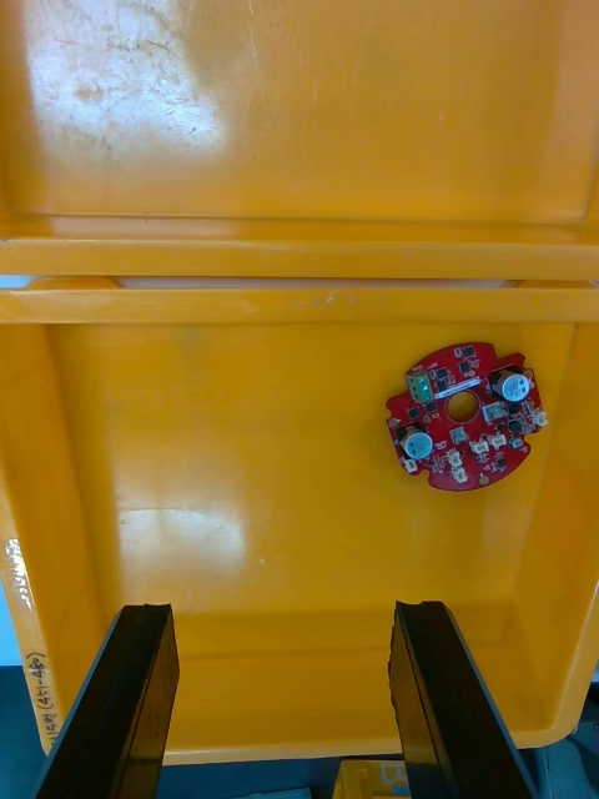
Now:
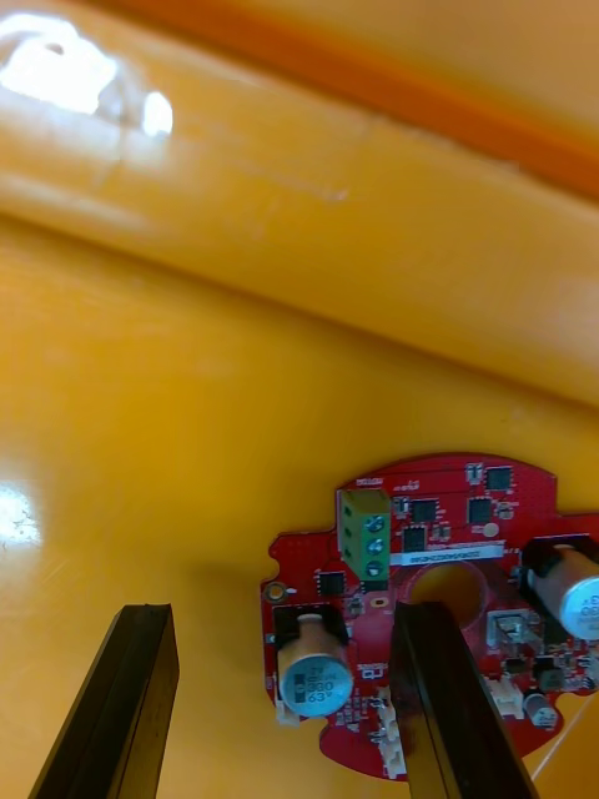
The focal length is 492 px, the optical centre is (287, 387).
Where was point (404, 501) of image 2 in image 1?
[433, 371]
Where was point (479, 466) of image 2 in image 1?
[459, 349]
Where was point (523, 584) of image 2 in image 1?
[492, 392]
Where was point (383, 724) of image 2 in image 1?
[452, 465]
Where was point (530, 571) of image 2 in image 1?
[493, 385]
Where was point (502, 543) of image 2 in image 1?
[478, 377]
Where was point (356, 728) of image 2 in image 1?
[442, 471]
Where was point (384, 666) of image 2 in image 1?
[445, 441]
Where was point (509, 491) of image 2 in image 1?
[474, 355]
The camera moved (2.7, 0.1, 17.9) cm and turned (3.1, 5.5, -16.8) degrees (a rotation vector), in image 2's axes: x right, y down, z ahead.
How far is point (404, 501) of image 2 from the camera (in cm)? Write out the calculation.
In image 1: (433, 371)
Lens distortion: small
With the camera's turn undone = (433, 371) rotated by (-3.1, -5.5, 16.8) degrees = (378, 433)
Shift in y = 433 - 501 = -68 px
Pixels from centre = 433 - 387 = 46 px
Depth = (focal length * move down - pixels from centre * move ahead) / shift = (492 * 0.1 - 46 * 17.9) / (-68) = (49.2 - 823.4) / (-68) = -774.2 / (-68) = 11.4 cm
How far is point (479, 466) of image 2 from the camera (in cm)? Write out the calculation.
In image 1: (459, 349)
Lens distortion: small
With the camera's turn undone = (459, 349) rotated by (-3.1, -5.5, 16.8) degrees = (408, 419)
Shift in x = 408 - 479 = -71 px
Pixels from centre = 408 - 287 = 121 px
Depth = (focal length * move right - pixels from centre * move ahead) / shift = (492 * 2.7 - 121 * 17.9) / (-71) = (1328.4 - 2165.9) / (-71) = -837.5 / (-71) = 11.8 cm
